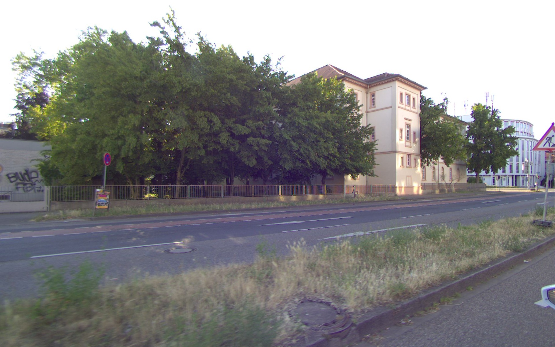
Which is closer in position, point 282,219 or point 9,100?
point 282,219

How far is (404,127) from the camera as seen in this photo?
1329 inches

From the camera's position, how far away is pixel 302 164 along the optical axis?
2269 centimetres

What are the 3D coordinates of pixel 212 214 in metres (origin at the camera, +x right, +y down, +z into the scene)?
(-3.18, 1.76, 13.46)

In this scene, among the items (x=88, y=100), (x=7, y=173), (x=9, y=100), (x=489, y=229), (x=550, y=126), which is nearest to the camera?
(x=489, y=229)

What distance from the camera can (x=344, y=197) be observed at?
23.1 meters

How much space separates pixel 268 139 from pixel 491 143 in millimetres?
47821

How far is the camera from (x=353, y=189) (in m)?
27.9

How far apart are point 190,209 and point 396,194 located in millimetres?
19702

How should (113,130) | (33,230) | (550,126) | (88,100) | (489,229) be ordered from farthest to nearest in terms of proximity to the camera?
(88,100)
(113,130)
(33,230)
(550,126)
(489,229)

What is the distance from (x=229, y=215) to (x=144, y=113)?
8.84 meters

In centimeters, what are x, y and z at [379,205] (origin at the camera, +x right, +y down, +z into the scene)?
(601, 175, 1714)

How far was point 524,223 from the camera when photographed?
8047mm

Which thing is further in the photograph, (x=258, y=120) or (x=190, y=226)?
(x=258, y=120)

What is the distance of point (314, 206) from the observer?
17124 millimetres

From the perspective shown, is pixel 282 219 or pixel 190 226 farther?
pixel 282 219

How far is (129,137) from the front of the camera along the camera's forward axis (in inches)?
591

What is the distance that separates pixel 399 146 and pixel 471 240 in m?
29.3

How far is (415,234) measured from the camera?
241 inches

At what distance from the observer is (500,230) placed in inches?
282

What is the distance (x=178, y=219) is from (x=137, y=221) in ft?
4.79

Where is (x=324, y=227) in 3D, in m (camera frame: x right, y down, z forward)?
(1.42, 1.59, 9.03)

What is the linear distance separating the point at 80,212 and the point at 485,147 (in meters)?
60.1
